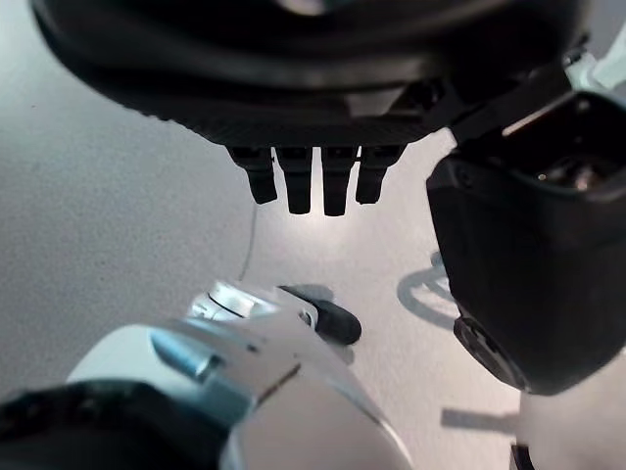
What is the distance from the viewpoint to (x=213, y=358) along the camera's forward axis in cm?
19.3

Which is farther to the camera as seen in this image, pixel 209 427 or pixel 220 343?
pixel 220 343

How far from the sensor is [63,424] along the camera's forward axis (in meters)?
0.10

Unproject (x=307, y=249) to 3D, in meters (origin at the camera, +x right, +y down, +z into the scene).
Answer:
(-0.010, 0.028, 0.584)

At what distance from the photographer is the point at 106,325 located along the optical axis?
1.845 ft

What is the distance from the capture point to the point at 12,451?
0.09 metres

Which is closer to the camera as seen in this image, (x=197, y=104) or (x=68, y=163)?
(x=197, y=104)

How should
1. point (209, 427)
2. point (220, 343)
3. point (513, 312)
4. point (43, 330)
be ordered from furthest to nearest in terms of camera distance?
point (43, 330) → point (220, 343) → point (209, 427) → point (513, 312)

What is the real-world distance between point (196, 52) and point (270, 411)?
0.17 m

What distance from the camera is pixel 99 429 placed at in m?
0.10

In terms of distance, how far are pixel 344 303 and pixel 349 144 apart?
1.700 ft

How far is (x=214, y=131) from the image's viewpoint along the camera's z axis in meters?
0.07

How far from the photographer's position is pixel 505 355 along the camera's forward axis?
0.09m

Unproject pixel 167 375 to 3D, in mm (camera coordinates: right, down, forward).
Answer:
(-82, 80, 170)

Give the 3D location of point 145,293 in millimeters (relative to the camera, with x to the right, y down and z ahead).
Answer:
(-311, 110, 570)

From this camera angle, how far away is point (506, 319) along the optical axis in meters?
0.07

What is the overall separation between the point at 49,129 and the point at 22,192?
0.14m

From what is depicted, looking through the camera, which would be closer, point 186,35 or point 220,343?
point 186,35

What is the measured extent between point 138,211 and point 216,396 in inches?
21.30

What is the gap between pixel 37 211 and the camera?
61.0cm

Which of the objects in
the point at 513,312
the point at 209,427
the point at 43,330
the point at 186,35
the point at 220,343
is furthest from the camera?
the point at 43,330

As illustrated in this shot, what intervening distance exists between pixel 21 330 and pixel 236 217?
439mm

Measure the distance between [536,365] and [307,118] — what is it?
0.09 meters
